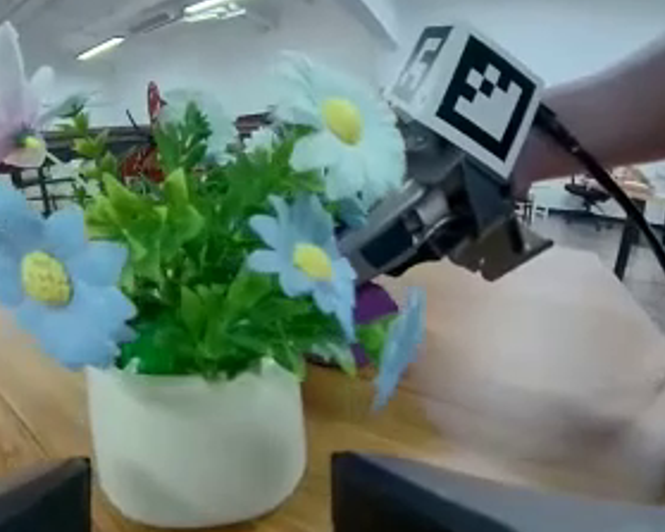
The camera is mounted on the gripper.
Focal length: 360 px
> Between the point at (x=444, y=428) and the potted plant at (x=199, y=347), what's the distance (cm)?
I get 15.8 centimeters.
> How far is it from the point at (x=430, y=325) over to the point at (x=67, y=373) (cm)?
The distance is about 29.7 centimeters.
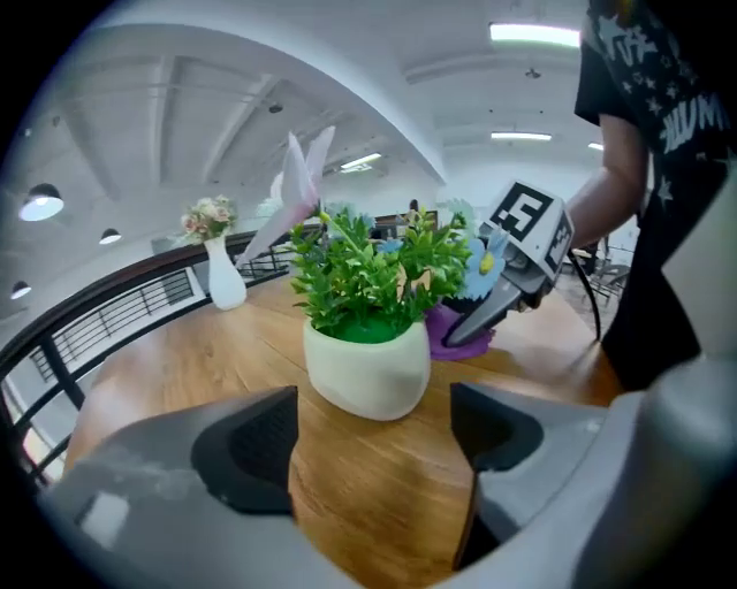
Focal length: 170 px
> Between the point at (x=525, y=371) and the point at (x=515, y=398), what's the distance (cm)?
I get 16.5 centimeters.
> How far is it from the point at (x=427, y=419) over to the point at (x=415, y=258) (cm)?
The distance is about 13.4 centimeters.
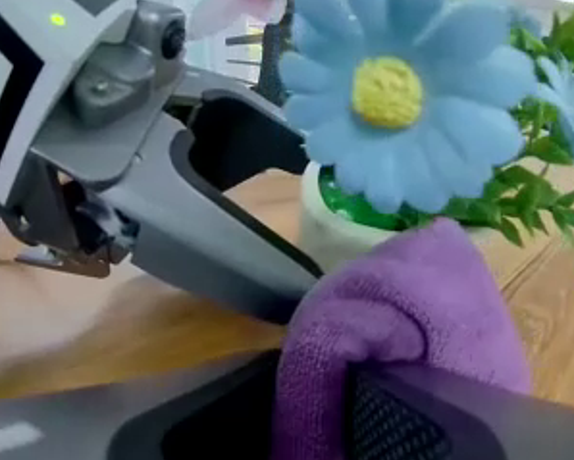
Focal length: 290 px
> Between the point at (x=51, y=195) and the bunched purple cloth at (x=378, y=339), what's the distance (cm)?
I get 11.4 centimeters.
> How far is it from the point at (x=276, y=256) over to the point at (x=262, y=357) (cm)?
The distance is about 3.6 centimeters.
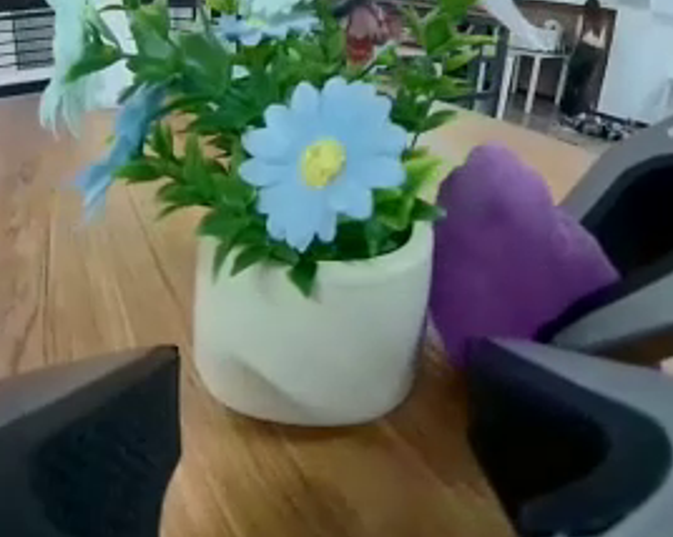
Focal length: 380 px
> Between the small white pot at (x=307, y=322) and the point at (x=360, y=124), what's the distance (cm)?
I get 6.5 centimeters.
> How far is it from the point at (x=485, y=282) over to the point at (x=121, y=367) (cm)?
The distance is about 11.8 centimeters.
